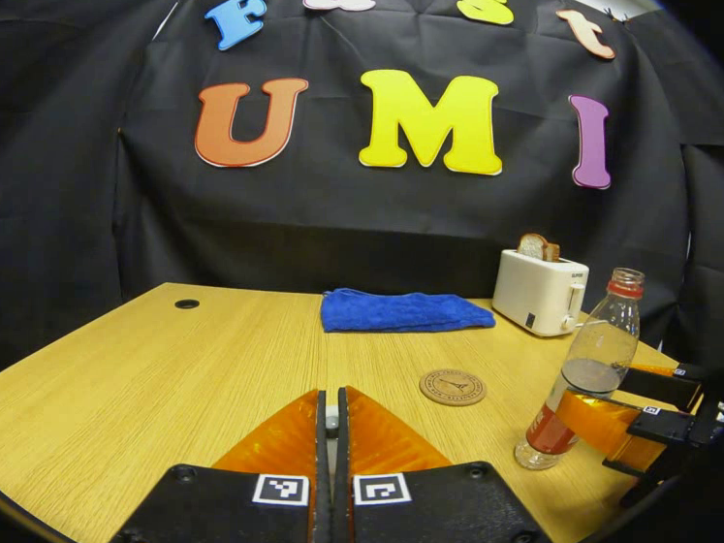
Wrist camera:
The surface at (508, 318) sits 61.3 cm from the camera.
As the crow flies, the surface at (287, 165) to the surface at (508, 318) is 62.5 cm.
Measured from the camera, the surface at (287, 165) is 64.0 cm away.
In camera coordinates, the surface at (521, 171) has a depth of 62.2 cm.
Relative to the camera, the surface at (264, 269) sits at a depth of 67.6 cm.
Of the surface at (464, 99) and the surface at (283, 349), the one sitting further away is the surface at (464, 99).
The segment joining the surface at (82, 282) and the surface at (521, 171) has a length of 110.4 cm.
The 3D distance between the surface at (283, 349) and the surface at (264, 269) comes to 30.8 cm.
